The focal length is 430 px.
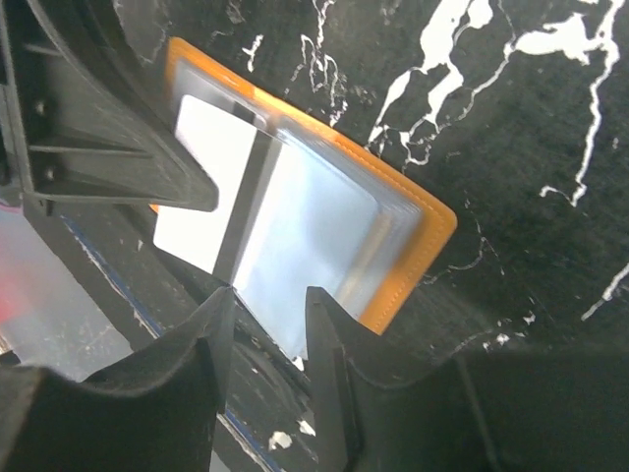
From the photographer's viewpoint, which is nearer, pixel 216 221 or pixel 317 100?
pixel 317 100

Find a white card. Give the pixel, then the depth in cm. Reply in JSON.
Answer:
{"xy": [189, 234], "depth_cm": 20.8}

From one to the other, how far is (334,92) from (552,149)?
7.8cm

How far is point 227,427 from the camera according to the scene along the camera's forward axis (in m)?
0.30

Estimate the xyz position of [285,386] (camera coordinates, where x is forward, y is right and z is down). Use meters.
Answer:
(0.259, -0.018, 0.092)

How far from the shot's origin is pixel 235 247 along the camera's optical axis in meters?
0.20

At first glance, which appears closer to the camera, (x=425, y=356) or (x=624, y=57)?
(x=624, y=57)

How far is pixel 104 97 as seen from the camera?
160 mm

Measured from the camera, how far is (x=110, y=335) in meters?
0.38

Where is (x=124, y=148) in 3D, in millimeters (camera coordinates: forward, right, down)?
(176, -82, -37)

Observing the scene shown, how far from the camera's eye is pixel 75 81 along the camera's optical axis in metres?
0.16

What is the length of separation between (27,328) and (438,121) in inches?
24.85

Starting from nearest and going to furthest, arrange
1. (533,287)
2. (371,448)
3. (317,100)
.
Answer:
1. (371,448)
2. (533,287)
3. (317,100)

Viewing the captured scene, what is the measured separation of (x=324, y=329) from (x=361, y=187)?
7.3 cm

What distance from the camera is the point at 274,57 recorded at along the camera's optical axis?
0.18 m

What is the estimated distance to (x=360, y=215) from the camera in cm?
16.5

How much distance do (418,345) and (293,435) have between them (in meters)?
0.13

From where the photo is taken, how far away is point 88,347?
43.2 cm
